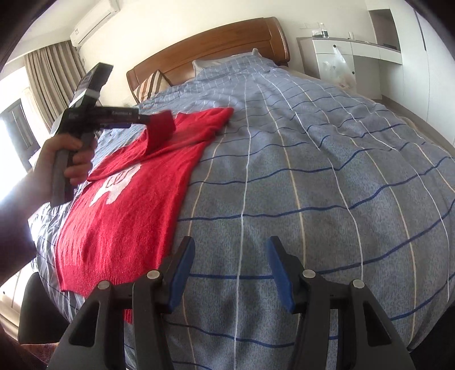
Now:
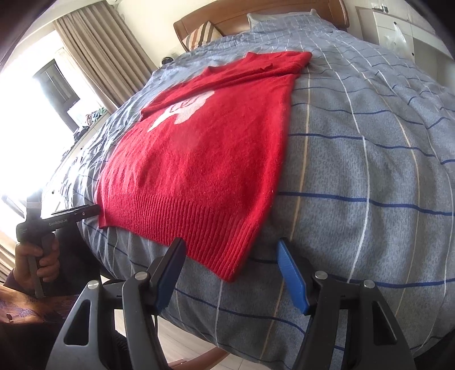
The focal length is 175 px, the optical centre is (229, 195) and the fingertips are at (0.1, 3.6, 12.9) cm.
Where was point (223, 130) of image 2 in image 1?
[135, 215]
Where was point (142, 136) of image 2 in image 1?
[85, 211]
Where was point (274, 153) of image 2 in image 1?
[162, 242]
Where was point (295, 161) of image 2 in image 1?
[179, 245]
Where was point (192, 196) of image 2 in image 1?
[116, 274]
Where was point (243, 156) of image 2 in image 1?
[144, 243]
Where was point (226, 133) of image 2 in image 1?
[136, 220]
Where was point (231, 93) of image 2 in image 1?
[150, 170]
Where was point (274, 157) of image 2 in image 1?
[161, 245]
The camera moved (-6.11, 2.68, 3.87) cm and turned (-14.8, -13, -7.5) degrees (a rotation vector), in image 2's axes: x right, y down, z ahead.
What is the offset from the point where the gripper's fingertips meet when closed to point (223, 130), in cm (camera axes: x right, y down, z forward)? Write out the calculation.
In image 1: (135, 215)
Lens distortion: too large to triangulate
Depth ~ 16.9 cm
Right of the camera ~ -0.7 cm
Down from the camera ~ -6.6 cm
Offset = (right, down, depth) - fingertips = (-0.7, -6.6, 16.9) - (0.1, 3.6, 12.9) = (-0.8, -10.2, 4.0) cm
Between the fingers? no
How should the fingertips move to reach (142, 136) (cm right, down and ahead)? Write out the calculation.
In image 1: (85, 211)
Lens distortion: too large to triangulate
Depth ~ 26.5 cm
Right of the camera ~ -15.1 cm
Down from the camera ~ -10.2 cm
Offset = (right, down, depth) - fingertips = (-15.1, -10.2, 26.5) - (0.1, 3.6, 12.9) = (-15.2, -13.8, 13.6) cm
Between the fingers? no
